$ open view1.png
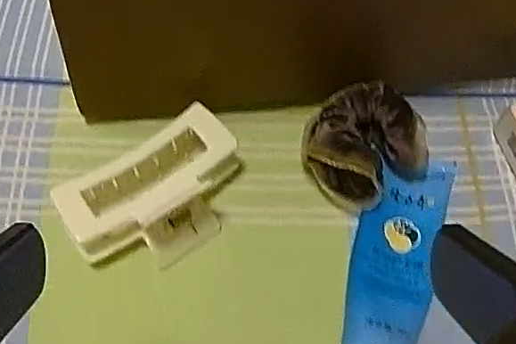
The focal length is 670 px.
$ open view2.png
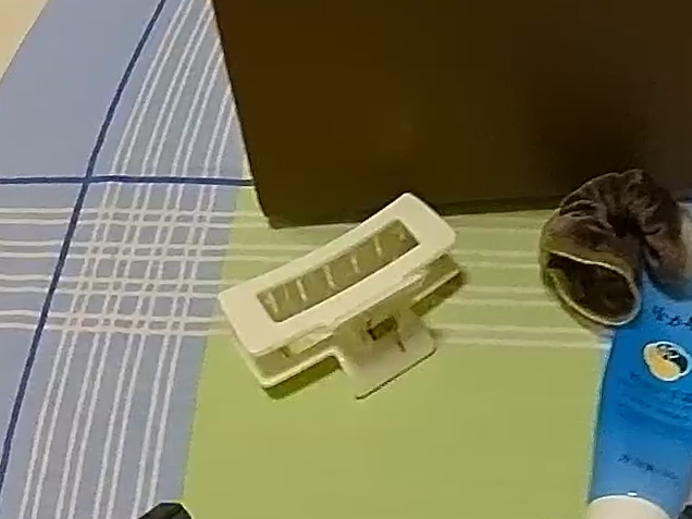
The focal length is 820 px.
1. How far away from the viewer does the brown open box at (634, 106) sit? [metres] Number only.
0.289
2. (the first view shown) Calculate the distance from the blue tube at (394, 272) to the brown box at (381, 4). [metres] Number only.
0.121
